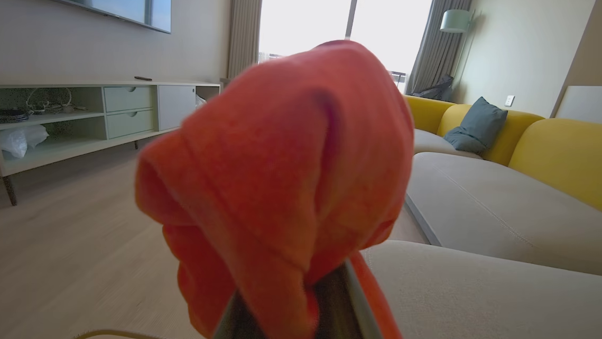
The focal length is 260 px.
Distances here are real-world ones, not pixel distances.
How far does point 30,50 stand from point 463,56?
366.2cm

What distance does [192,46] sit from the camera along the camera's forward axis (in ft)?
8.477

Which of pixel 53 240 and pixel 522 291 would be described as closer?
pixel 522 291

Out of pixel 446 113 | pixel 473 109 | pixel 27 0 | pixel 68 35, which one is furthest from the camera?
pixel 446 113

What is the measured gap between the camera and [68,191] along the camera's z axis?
3.966 feet

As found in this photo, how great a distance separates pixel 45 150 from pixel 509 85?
3.006 metres

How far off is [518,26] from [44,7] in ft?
10.536

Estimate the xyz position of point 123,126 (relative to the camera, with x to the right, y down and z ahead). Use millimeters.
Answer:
(-1042, -251, 1506)

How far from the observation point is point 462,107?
2136 millimetres

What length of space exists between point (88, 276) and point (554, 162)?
5.965 feet

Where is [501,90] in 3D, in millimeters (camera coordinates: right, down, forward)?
(1635, -641, 2108)

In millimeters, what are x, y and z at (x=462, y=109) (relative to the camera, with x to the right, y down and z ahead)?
(1299, -483, 2100)

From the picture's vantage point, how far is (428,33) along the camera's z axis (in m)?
3.103

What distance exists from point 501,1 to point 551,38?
0.976 m

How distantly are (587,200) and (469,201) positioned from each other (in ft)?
1.597

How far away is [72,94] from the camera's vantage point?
1311 millimetres

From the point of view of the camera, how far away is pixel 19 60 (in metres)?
1.174

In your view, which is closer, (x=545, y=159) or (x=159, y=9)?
(x=545, y=159)

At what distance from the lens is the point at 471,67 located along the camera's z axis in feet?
8.757

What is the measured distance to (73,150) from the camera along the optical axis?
4.009 feet

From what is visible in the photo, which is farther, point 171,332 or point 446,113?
point 446,113

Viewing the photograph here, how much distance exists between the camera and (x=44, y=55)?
1280mm

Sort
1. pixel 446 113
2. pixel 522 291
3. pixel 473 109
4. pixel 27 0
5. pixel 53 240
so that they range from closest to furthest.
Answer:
1. pixel 522 291
2. pixel 53 240
3. pixel 27 0
4. pixel 473 109
5. pixel 446 113
